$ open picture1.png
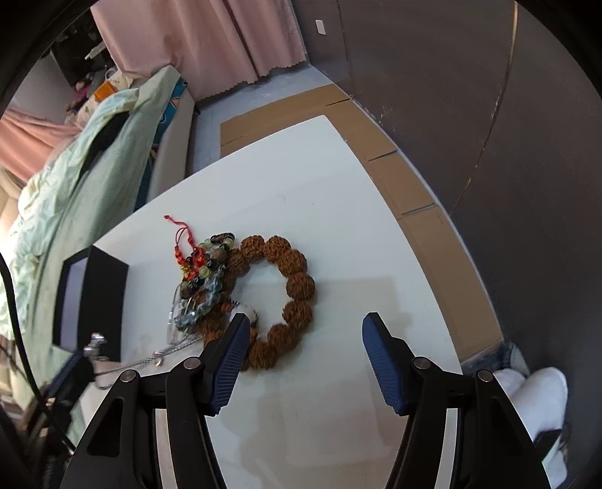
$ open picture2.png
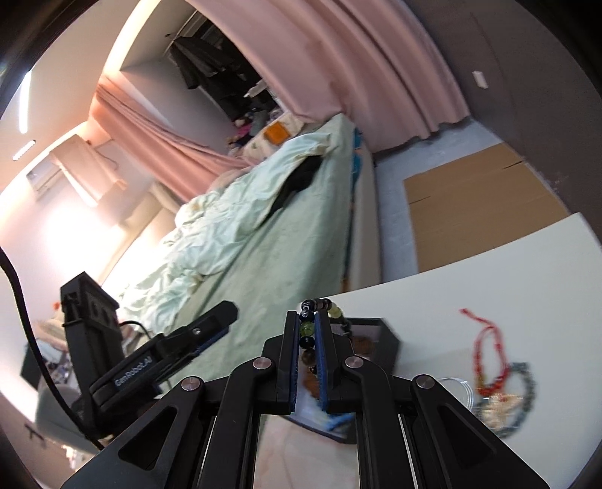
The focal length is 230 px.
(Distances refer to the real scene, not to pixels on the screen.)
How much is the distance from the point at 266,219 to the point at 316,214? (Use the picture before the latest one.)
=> 4.3 cm
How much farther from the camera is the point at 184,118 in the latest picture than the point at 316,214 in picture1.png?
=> 154.0 cm
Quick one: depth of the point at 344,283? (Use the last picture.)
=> 56.5 cm
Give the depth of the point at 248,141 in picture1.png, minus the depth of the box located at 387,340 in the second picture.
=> 75.8 cm
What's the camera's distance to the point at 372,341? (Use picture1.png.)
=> 9.5 cm
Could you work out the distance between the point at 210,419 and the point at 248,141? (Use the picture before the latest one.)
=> 107.1 cm
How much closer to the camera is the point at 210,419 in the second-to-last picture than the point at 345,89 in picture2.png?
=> 101.7 cm
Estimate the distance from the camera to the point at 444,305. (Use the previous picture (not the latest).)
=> 51.4 cm
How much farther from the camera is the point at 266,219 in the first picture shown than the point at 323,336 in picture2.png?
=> 9.2 cm
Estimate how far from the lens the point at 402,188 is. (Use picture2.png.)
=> 115.3 cm
